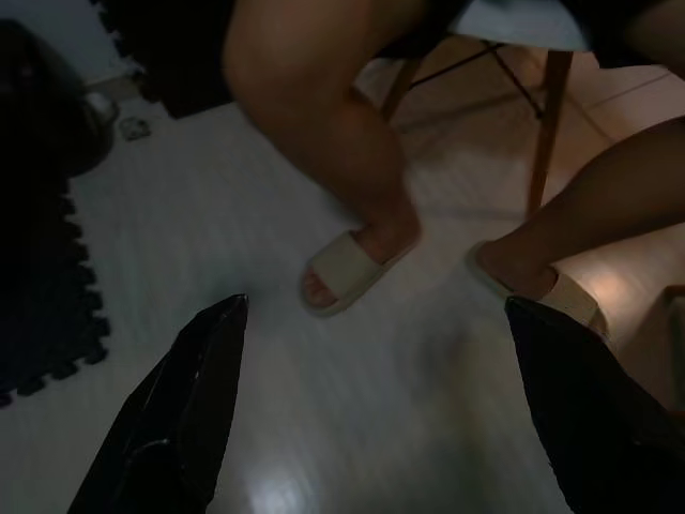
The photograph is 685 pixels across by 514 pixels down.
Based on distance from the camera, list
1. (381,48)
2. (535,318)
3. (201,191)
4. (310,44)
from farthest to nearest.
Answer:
1. (201,191)
2. (381,48)
3. (310,44)
4. (535,318)

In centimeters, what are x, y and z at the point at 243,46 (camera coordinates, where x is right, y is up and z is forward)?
(-8.7, 17.9, 37.8)

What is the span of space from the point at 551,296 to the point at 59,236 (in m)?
0.916

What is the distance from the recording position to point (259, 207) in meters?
0.880

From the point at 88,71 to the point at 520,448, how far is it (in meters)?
1.087

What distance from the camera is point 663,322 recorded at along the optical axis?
76.9 cm

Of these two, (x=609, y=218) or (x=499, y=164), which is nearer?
(x=609, y=218)

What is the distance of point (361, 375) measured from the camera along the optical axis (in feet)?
2.426

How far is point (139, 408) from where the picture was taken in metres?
0.070

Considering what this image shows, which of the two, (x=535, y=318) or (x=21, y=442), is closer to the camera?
(x=535, y=318)

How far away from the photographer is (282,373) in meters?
0.742

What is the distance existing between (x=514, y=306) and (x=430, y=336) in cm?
67.8

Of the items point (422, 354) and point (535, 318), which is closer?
point (535, 318)

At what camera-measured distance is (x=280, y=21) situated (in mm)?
367

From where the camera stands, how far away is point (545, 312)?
101mm

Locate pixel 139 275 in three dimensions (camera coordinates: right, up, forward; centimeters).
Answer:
(-38.9, -4.6, 82.7)

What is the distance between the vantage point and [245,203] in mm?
883

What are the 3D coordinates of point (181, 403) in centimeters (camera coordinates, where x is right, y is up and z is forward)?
(-2.6, -2.5, 7.0)

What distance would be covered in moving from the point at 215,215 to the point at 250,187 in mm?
92

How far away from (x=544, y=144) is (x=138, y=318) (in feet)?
2.541

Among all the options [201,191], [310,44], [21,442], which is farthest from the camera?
[201,191]

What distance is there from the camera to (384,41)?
438mm

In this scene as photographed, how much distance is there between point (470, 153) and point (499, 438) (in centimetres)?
56.1
